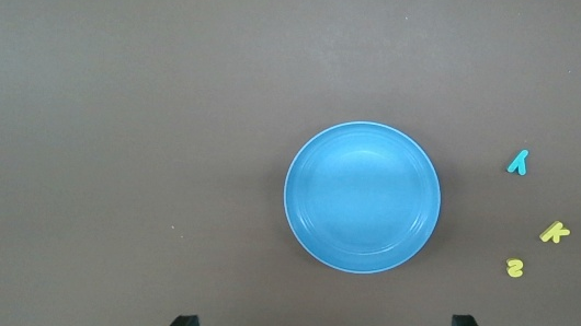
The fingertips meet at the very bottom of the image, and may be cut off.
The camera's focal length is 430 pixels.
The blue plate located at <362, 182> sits 39.1 cm from the gripper's fingertips.
